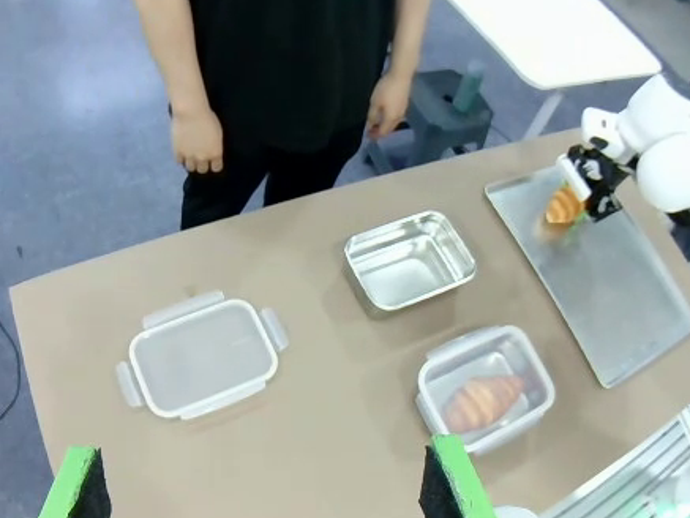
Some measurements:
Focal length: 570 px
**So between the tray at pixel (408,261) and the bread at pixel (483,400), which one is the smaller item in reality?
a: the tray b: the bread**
b: the bread

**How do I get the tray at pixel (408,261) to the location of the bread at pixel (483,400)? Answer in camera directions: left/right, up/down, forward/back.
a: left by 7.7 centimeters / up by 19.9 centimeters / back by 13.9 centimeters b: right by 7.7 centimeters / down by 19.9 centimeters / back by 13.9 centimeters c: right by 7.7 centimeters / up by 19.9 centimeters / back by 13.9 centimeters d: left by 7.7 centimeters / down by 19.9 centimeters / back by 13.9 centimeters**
b: right by 7.7 centimeters / down by 19.9 centimeters / back by 13.9 centimeters

